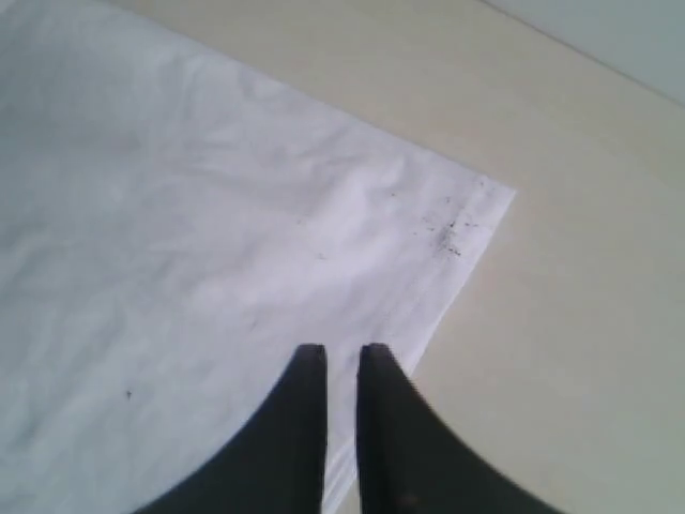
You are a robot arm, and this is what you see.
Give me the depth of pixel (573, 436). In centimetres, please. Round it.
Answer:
Somewhere near 23 centimetres.
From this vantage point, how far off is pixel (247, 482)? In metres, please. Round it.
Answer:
Pixel (247, 482) sits about 0.07 metres away.
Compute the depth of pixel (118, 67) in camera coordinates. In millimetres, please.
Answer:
Approximately 309 millimetres.
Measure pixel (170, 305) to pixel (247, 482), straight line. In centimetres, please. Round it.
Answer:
Best guess: 21 centimetres.
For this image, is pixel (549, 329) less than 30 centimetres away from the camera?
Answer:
Yes
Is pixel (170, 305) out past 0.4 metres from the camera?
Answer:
No
